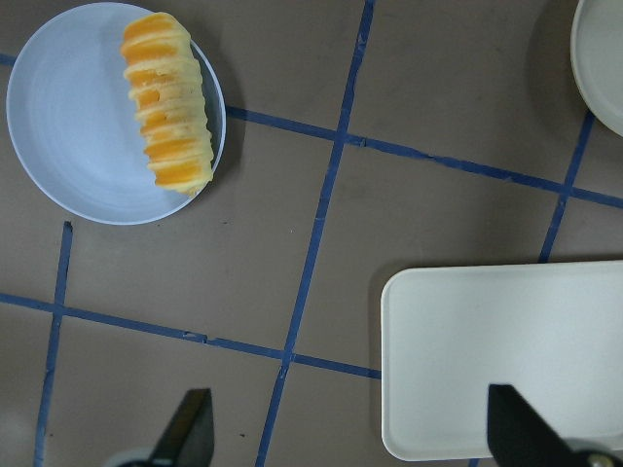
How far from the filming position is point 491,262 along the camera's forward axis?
46.7 cm

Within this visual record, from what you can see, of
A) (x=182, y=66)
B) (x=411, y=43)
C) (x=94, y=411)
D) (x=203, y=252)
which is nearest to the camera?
(x=182, y=66)

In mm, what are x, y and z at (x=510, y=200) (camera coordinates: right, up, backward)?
(198, 33, -456)

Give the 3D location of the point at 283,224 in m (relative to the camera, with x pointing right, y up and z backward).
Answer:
(-0.030, 0.009, -0.456)

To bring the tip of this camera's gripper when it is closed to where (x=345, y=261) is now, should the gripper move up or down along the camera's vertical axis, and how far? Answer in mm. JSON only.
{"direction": "up", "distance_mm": 29}

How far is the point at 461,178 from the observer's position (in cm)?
45.0

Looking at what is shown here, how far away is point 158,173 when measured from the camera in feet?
1.293

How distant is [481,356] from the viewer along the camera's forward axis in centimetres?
48.4

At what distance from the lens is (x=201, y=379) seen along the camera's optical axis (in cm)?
48.5

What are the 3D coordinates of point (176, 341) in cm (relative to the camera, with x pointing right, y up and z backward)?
(-14.4, -11.3, -47.7)

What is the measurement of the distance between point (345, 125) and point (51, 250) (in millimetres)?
321

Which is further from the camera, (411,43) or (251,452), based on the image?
(251,452)

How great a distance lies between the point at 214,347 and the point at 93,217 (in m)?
0.178

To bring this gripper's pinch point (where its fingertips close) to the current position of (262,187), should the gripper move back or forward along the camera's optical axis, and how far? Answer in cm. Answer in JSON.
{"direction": "forward", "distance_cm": 28.9}

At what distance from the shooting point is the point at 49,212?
1.480 ft

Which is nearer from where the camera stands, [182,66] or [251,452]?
[182,66]

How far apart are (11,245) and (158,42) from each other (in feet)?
0.854

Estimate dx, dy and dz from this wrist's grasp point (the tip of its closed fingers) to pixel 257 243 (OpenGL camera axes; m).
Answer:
(-0.069, 0.047, -0.299)

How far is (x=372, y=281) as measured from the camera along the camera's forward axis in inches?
18.45

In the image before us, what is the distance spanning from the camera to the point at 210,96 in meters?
0.419

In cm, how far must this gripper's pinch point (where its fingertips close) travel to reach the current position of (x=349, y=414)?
36.5

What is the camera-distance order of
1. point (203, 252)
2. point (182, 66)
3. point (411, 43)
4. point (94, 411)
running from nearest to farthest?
1. point (182, 66)
2. point (411, 43)
3. point (203, 252)
4. point (94, 411)

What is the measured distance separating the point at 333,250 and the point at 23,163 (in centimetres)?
30.2

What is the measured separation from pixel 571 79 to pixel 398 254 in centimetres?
23.7

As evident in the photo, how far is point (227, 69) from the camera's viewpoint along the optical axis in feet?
1.405

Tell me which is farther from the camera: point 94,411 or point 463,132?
point 94,411

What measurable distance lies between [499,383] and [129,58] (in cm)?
48.3
